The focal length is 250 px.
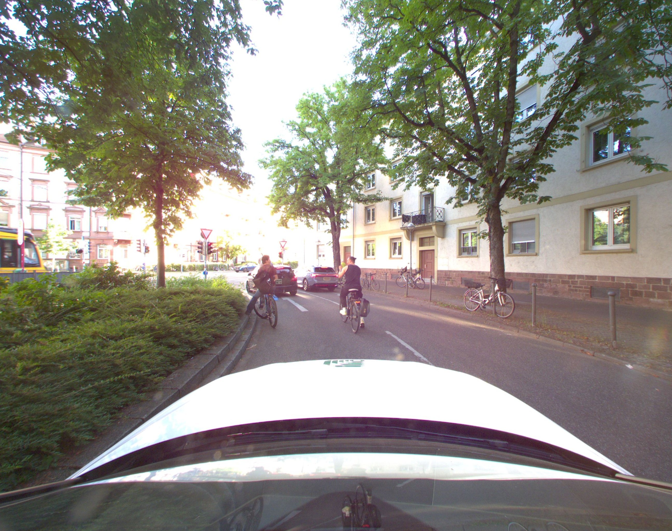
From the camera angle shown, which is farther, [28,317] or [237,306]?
[237,306]

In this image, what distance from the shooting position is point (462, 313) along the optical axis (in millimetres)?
7764

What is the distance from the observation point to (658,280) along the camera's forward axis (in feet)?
24.4

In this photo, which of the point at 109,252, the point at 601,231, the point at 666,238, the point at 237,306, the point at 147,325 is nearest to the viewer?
the point at 147,325

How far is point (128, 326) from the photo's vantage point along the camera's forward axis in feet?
10.7

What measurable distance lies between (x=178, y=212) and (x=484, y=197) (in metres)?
10.9

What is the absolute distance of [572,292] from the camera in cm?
967

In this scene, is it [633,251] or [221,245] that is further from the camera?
[221,245]

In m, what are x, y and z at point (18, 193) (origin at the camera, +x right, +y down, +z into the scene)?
(-40.65, -8.84, 31.73)

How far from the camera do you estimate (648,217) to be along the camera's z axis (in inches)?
302

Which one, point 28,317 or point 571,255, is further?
point 571,255

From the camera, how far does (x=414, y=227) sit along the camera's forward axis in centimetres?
1708

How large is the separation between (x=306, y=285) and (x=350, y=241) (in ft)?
35.4

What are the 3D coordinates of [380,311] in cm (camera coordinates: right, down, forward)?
(132, 153, 824)

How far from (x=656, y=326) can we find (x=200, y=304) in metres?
9.92

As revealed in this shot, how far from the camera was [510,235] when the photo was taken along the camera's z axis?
1218 centimetres

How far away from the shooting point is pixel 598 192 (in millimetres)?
8932

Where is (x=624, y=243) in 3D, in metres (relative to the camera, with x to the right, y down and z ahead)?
(9.46, -0.66, 8.37)

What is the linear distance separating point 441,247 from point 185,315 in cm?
1502

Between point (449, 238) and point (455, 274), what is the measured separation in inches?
88.7

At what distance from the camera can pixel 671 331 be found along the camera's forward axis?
17.3ft

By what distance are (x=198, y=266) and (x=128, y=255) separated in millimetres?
9129

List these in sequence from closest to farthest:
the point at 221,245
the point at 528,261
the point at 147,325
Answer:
the point at 147,325, the point at 528,261, the point at 221,245
